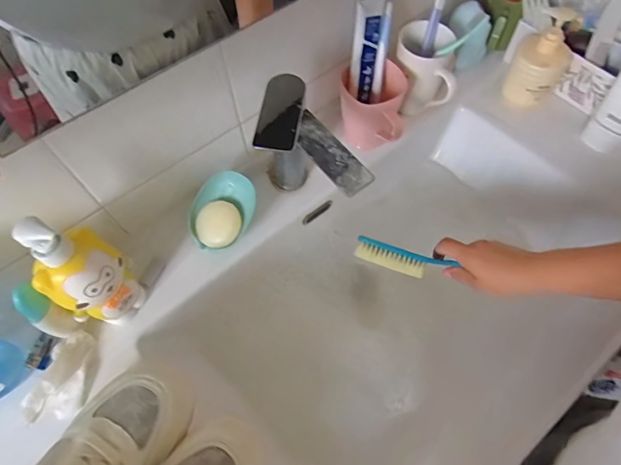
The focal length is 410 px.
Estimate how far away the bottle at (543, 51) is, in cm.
60.6
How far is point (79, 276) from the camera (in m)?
0.416
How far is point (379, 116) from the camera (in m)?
0.555
